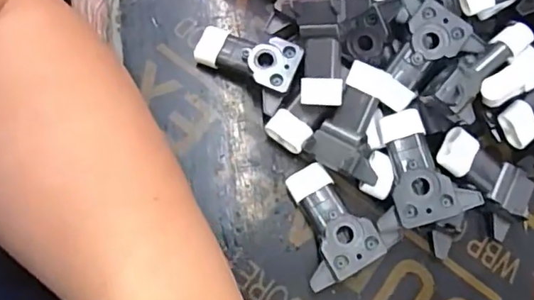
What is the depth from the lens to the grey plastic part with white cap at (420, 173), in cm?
31.3
